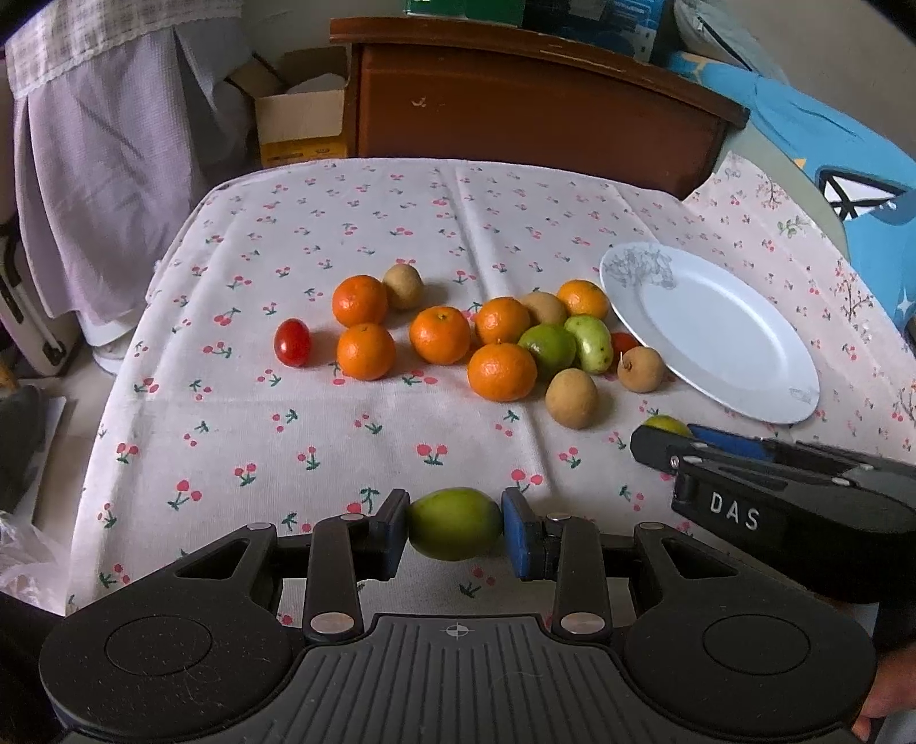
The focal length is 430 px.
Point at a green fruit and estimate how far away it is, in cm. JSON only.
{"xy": [455, 524], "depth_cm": 13.5}
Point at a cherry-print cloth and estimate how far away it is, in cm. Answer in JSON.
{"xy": [401, 229], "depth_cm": 32.3}
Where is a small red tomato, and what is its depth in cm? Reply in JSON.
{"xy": [292, 342], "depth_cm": 21.0}
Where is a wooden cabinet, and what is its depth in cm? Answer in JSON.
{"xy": [515, 115], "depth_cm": 39.2}
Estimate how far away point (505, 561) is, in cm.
16.5
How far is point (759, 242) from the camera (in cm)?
38.2
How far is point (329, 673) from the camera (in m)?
0.048
